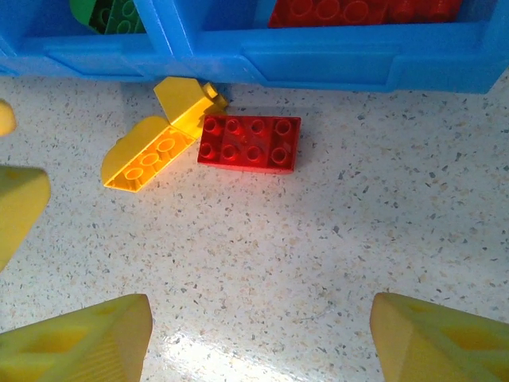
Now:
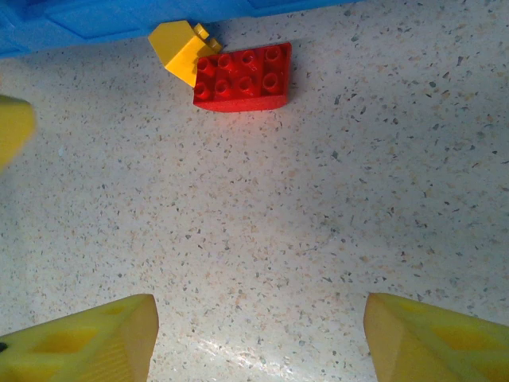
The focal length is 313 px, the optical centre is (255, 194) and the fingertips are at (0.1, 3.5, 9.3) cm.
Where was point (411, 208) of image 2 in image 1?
[406, 290]
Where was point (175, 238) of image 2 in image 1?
[170, 290]
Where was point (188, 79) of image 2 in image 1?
[192, 133]
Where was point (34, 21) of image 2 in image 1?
[30, 56]
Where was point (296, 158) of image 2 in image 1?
[298, 226]
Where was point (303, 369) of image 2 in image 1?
out of view
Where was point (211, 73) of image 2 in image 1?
[217, 133]
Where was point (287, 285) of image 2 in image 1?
[282, 351]
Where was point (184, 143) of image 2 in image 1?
[184, 194]
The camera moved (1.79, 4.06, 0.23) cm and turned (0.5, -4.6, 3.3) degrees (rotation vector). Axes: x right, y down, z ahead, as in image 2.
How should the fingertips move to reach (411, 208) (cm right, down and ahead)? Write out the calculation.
In image 1: (406, 290)
Lens distortion: small
Corrected for the turn = (406, 290) rotated by (-0.5, 4.6, -3.3) degrees = (444, 287)
Parallax in y = 287 - 208 = 79 px
Pixels from centre = 287 - 194 = 93 px
Depth = (focal length · move down - pixels from centre · move ahead) / parallax = (313 · 4.06 - 93 · 0.23) / 79 = (1270.78 - 21.39) / 79 = 1249.39 / 79 = 15.8 cm
Right of the camera = (x - centre x) · depth / focal length = (411 - 255) · 15.8 / 313 = 7.9 cm
Down from the camera = (y - centre y) · depth / focal length = (208 - 194) · 15.8 / 313 = 0.7 cm
From the fingertips = (right, down, depth) - fingertips = (7.9, 0.7, 15.8) - (0.1, 3.5, 9.3) = (7.8, -2.8, 6.5) cm
Between the fingers? no
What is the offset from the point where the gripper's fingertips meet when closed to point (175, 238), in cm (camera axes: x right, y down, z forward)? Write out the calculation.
In image 1: (170, 290)
Lens distortion: small
Corrected for the turn = (170, 290) rotated by (-0.5, 4.6, -3.3) degrees = (202, 295)
Parallax in y = 295 - 238 = 57 px
Pixels from centre = 295 - 194 = 101 px
Depth = (focal length · move down - pixels from centre · move ahead) / parallax = (313 · 4.06 - 101 · 0.23) / 57 = (1270.78 - 23.23) / 57 = 1247.55 / 57 = 21.9 cm
Right of the camera = (x - centre x) · depth / focal length = (175 - 255) · 21.9 / 313 = -5.6 cm
Down from the camera = (y - centre y) · depth / focal length = (238 - 194) · 21.9 / 313 = 3.1 cm
From the fingertips = (right, down, depth) - fingertips = (-5.6, 3.1, 21.9) - (0.1, 3.5, 9.3) = (-5.7, -0.4, 12.6) cm
Between the fingers? no
